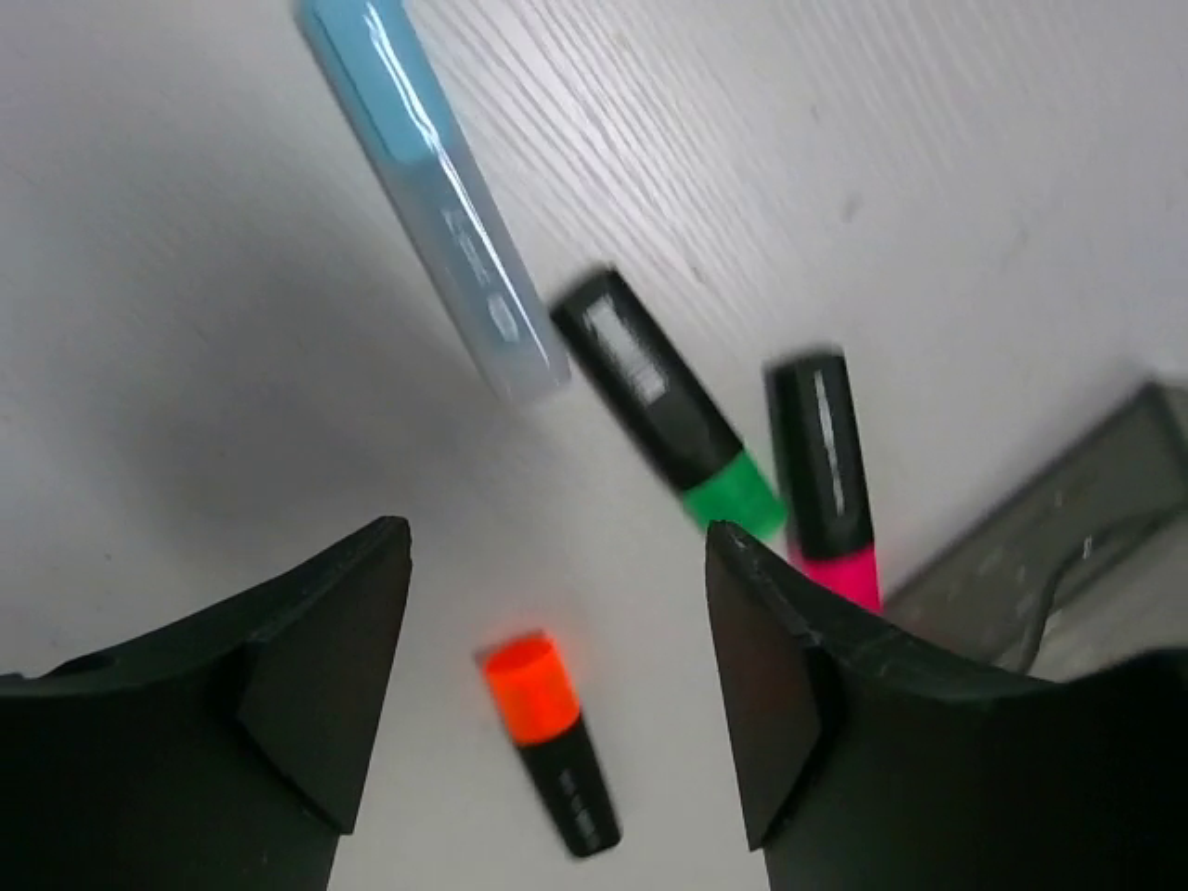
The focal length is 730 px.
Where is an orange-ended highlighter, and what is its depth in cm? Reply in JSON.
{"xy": [526, 672], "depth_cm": 24.6}
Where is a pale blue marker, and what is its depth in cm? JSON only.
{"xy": [368, 51], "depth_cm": 17.1}
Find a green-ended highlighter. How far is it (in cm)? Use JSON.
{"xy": [628, 357], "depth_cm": 21.5}
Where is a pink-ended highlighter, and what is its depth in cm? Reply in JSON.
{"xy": [810, 403], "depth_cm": 23.4}
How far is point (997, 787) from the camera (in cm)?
4.9
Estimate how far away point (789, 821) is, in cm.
8.7
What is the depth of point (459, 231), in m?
0.19
